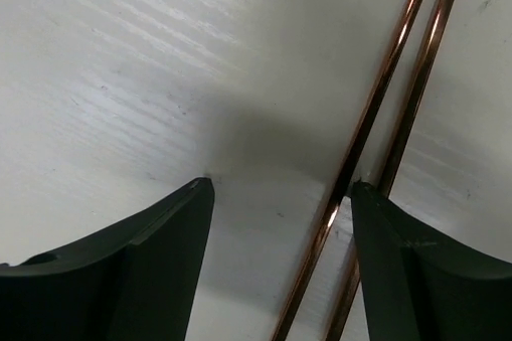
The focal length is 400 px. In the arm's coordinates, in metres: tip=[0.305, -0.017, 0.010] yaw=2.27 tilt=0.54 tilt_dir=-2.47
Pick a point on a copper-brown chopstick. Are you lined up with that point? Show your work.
Copper-brown chopstick: pixel (443, 5)
Spot straight below the gripper: (278, 186)
Offset right in the image ≈ 0.053 m
Offset up in the image ≈ 0.066 m
Image right, in the arm's axes = (cos(yaw), sin(yaw)) = (cos(2.27), sin(2.27)) = (-0.644, 0.765)
Image up, in the arm's axes = (-sin(yaw), cos(yaw)) = (-0.765, -0.644)
Move = offset right × image right + offset up × image up = 0.053 × (-0.644, 0.765) + 0.066 × (-0.765, -0.644) = (-0.085, -0.002) m
Target = tip + move = (0.305, -0.017) + (-0.085, -0.002) = (0.220, -0.019) m
Length of the move = √((-0.085)² + (-0.002)²) = 0.085 m
Lined up (within 0.02 m)? 0.085 ≥ 0.02, so no
